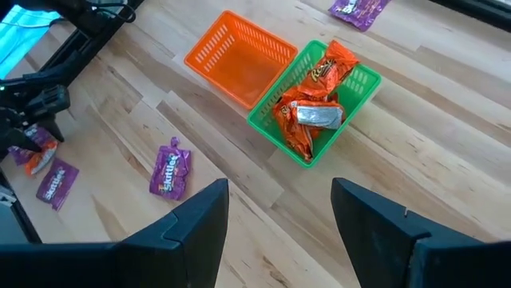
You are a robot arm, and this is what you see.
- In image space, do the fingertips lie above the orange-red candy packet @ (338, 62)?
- no
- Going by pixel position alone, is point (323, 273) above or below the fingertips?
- below
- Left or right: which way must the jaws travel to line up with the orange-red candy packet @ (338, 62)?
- right
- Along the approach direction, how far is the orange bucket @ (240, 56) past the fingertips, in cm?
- 38.5 centimeters
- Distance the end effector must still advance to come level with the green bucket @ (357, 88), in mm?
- 284 millimeters
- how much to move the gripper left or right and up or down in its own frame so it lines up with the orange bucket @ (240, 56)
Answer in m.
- left by 0.048 meters, up by 0.042 meters
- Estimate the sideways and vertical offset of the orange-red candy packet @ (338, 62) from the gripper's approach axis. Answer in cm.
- right by 8.9 centimeters, up by 3.7 centimeters
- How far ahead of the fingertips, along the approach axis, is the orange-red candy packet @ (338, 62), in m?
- 0.261 meters
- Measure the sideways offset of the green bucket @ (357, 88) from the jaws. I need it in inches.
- right by 5.0 inches
